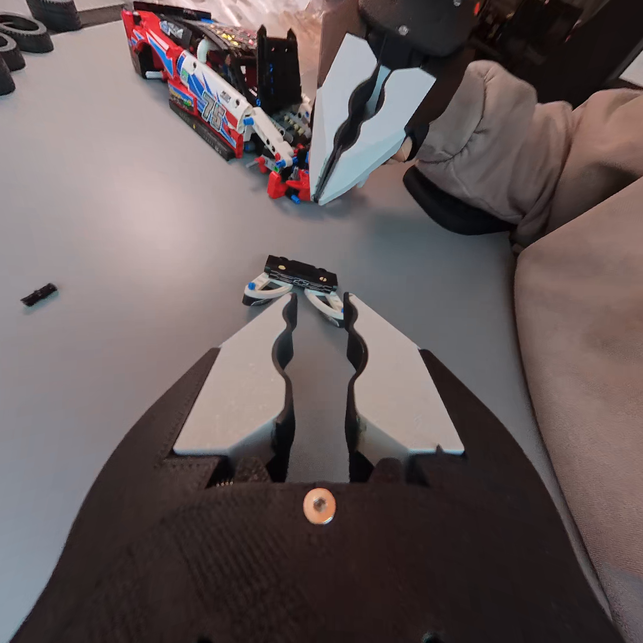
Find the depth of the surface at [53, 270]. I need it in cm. Around 16.4 cm.
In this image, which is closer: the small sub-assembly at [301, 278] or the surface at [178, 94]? The small sub-assembly at [301, 278].
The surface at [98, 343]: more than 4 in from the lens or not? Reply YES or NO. YES.
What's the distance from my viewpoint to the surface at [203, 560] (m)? Around 0.043 m.
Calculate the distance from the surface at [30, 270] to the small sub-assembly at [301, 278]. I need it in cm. Around 16.1 cm.
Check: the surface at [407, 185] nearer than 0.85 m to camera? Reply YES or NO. YES.
